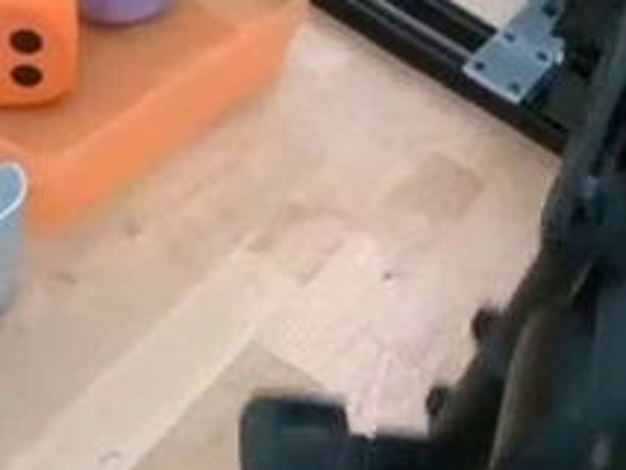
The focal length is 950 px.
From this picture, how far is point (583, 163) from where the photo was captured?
0.783 feet

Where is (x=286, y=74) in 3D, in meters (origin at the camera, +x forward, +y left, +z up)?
(0.695, 0.015, 0.112)

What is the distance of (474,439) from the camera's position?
312 mm

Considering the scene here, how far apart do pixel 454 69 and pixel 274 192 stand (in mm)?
190

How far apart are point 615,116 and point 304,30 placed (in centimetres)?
51.8

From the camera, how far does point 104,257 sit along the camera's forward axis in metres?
0.559

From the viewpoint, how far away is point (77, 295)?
539mm

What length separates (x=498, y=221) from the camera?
2.107 feet

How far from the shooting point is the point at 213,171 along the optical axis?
619mm

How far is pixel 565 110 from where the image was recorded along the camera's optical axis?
0.692 m

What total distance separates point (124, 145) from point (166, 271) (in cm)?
7.4

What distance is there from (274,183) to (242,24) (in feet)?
0.492

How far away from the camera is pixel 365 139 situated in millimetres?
669

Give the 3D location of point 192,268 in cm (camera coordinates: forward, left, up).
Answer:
(56.5, 6.6, -2.0)

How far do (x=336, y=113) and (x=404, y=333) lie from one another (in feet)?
0.620

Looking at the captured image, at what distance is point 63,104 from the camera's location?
0.627m

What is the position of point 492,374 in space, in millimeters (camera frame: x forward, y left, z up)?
(304, -59, -45)

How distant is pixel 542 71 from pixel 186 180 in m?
0.293
